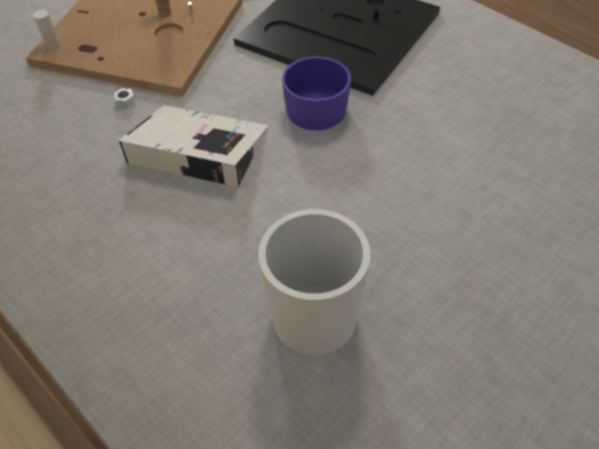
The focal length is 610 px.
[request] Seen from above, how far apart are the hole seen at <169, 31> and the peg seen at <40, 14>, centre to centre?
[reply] ~13.4 cm
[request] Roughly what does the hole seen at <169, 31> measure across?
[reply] ~3.5 cm
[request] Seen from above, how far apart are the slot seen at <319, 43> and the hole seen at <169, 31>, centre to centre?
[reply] ~17.8 cm
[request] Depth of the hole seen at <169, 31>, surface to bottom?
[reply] ~0.5 cm
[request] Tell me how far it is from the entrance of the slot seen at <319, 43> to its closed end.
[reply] ~0.3 cm
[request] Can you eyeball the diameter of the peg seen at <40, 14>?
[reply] ~1.7 cm
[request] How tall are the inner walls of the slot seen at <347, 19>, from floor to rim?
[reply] ~0.3 cm
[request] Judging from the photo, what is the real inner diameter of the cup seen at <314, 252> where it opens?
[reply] ~6.8 cm
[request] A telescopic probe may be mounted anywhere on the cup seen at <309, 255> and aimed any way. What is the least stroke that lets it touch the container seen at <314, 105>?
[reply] ~18.1 cm
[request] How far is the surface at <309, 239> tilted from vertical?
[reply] ~3°
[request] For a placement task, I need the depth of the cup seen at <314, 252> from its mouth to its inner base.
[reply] ~9.0 cm
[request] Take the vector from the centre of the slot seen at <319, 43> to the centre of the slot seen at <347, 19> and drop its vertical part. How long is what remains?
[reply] ~5.8 cm
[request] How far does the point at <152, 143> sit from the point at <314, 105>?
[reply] ~16.3 cm
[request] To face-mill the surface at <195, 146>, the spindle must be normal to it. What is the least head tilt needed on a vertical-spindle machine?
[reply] ~19°
